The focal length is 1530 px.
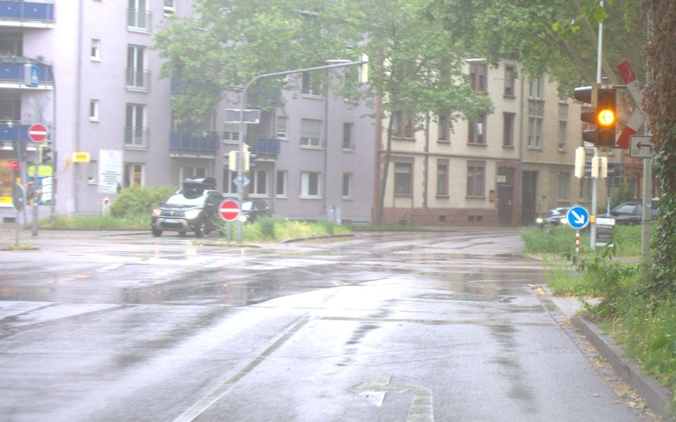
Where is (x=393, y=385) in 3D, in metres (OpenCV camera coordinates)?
(0.46, 1.45, 12.80)

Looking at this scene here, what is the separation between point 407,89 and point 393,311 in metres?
59.8

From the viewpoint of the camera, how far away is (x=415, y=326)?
18194 mm

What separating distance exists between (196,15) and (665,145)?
48.8 metres

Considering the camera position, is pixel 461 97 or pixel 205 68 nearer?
pixel 205 68

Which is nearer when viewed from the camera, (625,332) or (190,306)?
(625,332)

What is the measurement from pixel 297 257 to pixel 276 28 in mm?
23034

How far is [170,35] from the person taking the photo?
6749 cm

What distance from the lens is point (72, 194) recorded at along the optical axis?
227ft

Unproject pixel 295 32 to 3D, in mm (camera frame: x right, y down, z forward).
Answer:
(-1829, -7640, 66168)

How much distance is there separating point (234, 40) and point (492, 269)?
93.8ft

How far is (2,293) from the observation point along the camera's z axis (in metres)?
23.2

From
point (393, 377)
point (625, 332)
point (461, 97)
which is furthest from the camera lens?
point (461, 97)

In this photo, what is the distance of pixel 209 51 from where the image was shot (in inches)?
2811

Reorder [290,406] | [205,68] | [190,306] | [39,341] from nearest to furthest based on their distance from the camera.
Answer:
[290,406] < [190,306] < [39,341] < [205,68]

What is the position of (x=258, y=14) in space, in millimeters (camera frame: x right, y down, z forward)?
(-3586, -8788, 68813)

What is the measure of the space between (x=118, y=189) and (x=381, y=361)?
5735 cm

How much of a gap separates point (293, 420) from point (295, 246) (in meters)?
34.6

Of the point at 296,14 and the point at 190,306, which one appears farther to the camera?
the point at 296,14

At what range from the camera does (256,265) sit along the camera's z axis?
4543cm

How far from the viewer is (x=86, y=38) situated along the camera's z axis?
69.2m

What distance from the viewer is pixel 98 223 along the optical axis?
61210 mm

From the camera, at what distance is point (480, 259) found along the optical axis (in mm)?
42366
